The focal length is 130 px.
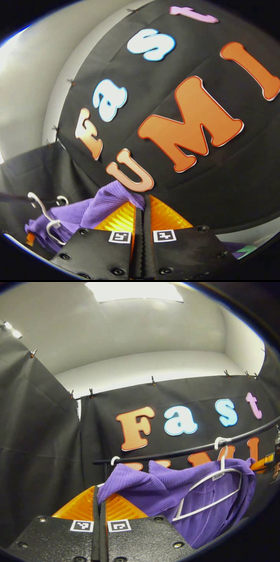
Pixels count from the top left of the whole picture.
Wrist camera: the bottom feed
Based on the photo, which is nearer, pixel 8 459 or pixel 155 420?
pixel 8 459

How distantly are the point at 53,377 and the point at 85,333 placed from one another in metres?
1.82

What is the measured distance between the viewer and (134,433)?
0.82 meters

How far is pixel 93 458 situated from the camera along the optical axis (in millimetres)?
793

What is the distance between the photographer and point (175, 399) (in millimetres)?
911

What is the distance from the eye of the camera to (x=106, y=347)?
2155mm

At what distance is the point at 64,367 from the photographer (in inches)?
88.58

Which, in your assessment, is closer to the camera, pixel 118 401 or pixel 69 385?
pixel 118 401

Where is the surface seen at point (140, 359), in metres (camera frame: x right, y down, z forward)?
(0.097, -1.429, 2.348)

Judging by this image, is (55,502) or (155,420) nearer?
(55,502)

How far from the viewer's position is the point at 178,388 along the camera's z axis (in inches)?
38.12

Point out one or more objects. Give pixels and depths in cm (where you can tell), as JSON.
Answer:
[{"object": "white hanger", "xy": [207, 508]}, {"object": "purple ribbed garment", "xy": [161, 487], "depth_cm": 12.6}, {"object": "bright ceiling light", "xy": [137, 290]}, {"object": "black rail", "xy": [185, 451], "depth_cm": 30.2}]

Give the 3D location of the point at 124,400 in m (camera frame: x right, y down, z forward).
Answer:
(-0.115, -0.184, 0.965)

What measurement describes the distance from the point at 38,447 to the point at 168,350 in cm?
320.7

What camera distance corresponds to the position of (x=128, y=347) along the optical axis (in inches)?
91.52

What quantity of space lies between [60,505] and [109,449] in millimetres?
505

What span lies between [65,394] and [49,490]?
75.6cm

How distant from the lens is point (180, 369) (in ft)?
7.29
